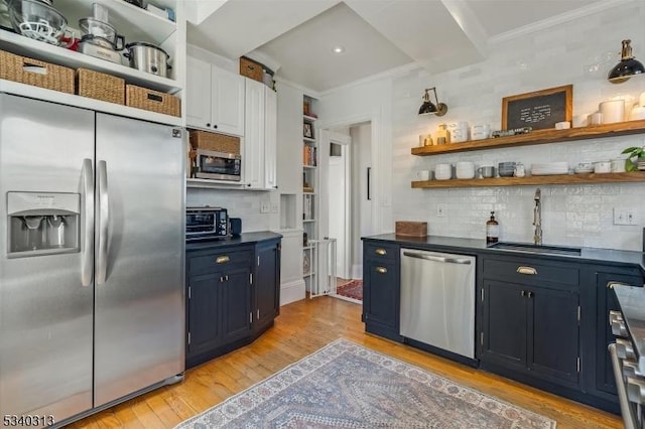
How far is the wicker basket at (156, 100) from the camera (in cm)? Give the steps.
Endpoints: (124, 94), (181, 107)
Real size ≈ 38.9 cm
Apparent size = √((181 − 124)² + (107 − 94)²) = 58 px
Focal length ≈ 310 px
Depth = focal length × real size / apparent size = 310 × 38.9 / 58 = 207.9 cm
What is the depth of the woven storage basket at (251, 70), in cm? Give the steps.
Endpoints: (239, 64), (263, 73)
Real size ≈ 27.1 cm
Apparent size = √((263 − 239)² + (73 − 64)²) = 26 px
Depth = focal length × real size / apparent size = 310 × 27.1 / 26 = 323.1 cm
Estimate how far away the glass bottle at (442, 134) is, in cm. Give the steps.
Endpoints: (442, 123), (442, 144)
Real size ≈ 21.1 cm
Apparent size = 144 − 123 = 21 px
Depth = focal length × real size / apparent size = 310 × 21.1 / 21 = 311.5 cm
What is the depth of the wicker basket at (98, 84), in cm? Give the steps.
Endpoints: (77, 80), (125, 91)
Real size ≈ 29.7 cm
Apparent size = √((125 − 77)² + (91 − 80)²) = 49 px
Depth = focal length × real size / apparent size = 310 × 29.7 / 49 = 187.9 cm
